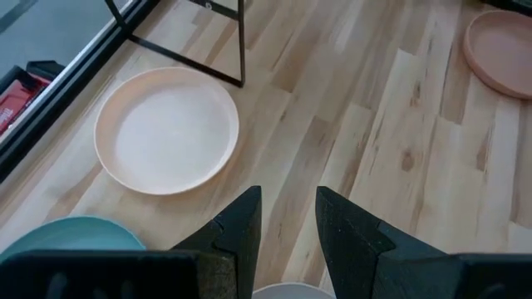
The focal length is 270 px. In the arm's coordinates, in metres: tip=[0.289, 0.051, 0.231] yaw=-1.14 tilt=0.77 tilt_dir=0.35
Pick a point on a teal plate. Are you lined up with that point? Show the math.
Teal plate: at (75, 237)
Going straight down, the gripper lands at: (261, 246)
Gap right in the image ~ -0.221 m
Gap up in the image ~ 0.009 m
Image right, in the arm's axes = (cos(yaw), sin(yaw)) = (cos(-1.14), sin(-1.14)) = (0.418, -0.909)
Image up, in the arm's axes = (-sin(yaw), cos(yaw)) = (0.909, 0.418)
Move = gap right * image right + gap up * image up = -0.221 * (0.418, -0.909) + 0.009 * (0.909, 0.418) = (-0.084, 0.205) m
Target = tip + move = (0.289, 0.051) + (-0.084, 0.205) = (0.205, 0.256) m
Length of the move = sqrt((-0.084)**2 + 0.205**2) = 0.222 m
Lined up (within 0.02 m)? 0.222 >= 0.02, so no
